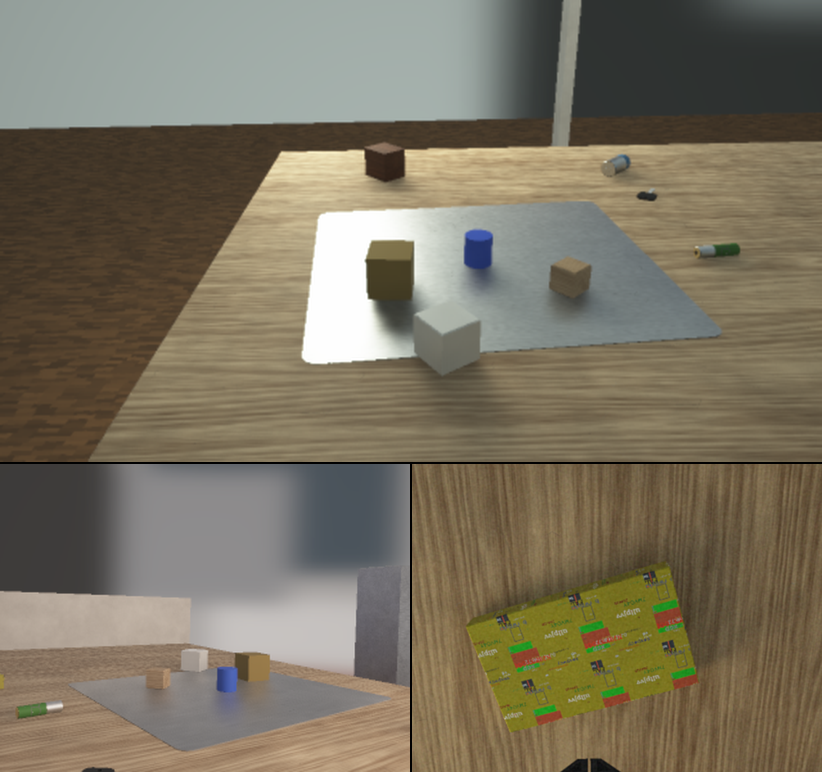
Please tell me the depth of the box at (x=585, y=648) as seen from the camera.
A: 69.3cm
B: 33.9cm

B

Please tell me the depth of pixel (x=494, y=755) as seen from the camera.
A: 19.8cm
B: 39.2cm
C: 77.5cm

B

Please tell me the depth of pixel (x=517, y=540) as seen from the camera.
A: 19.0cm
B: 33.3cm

B

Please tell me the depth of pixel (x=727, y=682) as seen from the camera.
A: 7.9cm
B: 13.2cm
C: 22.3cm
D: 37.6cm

D

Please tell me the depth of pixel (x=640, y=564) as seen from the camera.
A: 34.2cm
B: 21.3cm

A

